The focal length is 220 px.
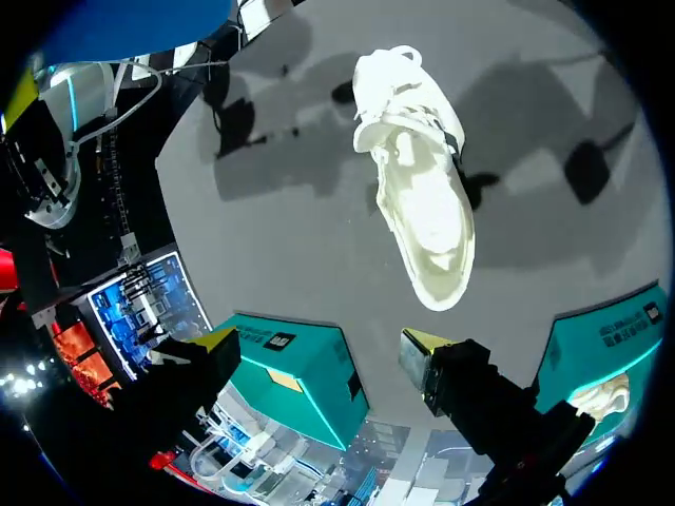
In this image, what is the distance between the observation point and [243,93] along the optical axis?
1.080ft

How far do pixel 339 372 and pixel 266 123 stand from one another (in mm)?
481

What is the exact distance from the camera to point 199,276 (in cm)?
67.6

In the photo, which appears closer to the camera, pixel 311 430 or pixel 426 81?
pixel 426 81

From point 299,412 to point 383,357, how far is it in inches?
13.69

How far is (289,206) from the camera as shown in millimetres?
372

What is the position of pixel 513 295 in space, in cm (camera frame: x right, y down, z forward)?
(25.9, 6.1, 23.3)

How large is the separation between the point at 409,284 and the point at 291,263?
219mm

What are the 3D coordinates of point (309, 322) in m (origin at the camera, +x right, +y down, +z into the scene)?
(-0.044, 0.147, 0.456)

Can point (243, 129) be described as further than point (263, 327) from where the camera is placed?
No

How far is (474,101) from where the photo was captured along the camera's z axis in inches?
7.07

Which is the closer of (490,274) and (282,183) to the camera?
(490,274)

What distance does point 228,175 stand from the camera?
0.424 metres

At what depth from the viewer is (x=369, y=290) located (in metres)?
0.353

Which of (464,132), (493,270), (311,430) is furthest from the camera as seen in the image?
(311,430)

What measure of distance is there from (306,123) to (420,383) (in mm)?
345

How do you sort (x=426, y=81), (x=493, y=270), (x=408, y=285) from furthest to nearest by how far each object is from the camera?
(x=408, y=285), (x=493, y=270), (x=426, y=81)

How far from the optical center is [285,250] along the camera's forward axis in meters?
0.415

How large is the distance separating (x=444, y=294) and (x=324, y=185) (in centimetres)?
23.1

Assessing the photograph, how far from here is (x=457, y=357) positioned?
62mm

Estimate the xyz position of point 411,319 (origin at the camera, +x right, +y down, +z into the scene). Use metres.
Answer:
(0.132, 0.109, 0.332)

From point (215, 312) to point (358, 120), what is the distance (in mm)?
747

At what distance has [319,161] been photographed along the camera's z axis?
315 millimetres
